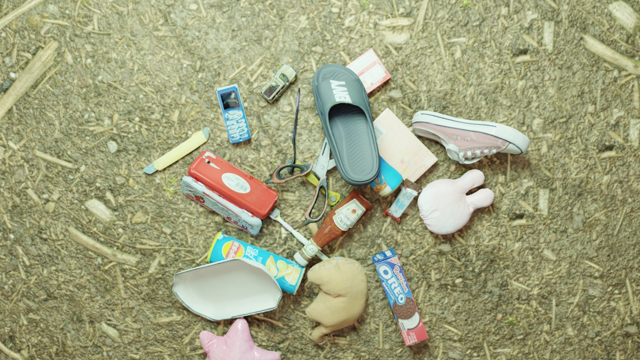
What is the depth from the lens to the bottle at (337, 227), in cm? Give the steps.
Opposite edges: (364, 196), (297, 262)
Actual span across the view ≈ 20.5 cm
Span in pixels = √((364 - 297)² + (262 - 196)²) = 94 px
Focal length ≈ 460 px
Distance = focal length × actual span / span in pixels = 460 × 20.5 / 94 = 100.3 cm
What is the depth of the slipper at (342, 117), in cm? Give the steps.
Opposite edges: (328, 64), (368, 184)
Actual span across the view ≈ 25.2 cm
Span in pixels = √((368 - 328)² + (184 - 64)²) = 126 px
Distance = focal length × actual span / span in pixels = 460 × 25.2 / 126 = 92.0 cm
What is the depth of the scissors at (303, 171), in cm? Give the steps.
Opposite edges: (275, 183), (326, 138)
Actual span across the view ≈ 14.7 cm
Span in pixels = √((326 - 275)² + (183 - 138)²) = 68 px
Distance = focal length × actual span / span in pixels = 460 × 14.7 / 68 = 99.4 cm
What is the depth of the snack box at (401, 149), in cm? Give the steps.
Opposite edges: (374, 120), (424, 172)
Actual span across the view ≈ 15.8 cm
Span in pixels = √((424 - 374)² + (172 - 120)²) = 72 px
Distance = focal length × actual span / span in pixels = 460 × 15.8 / 72 = 100.9 cm
